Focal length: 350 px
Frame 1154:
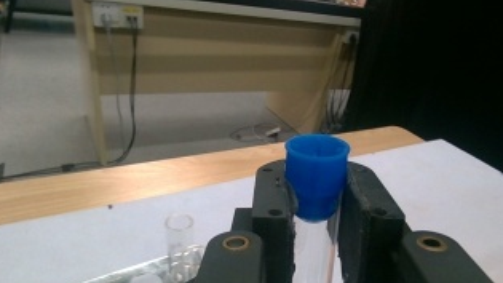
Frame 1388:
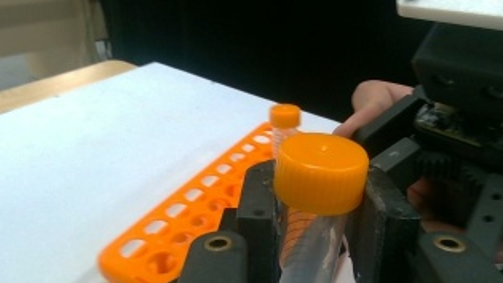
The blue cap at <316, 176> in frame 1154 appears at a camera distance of 0.095 metres.
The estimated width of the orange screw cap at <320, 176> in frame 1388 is 0.023 metres.
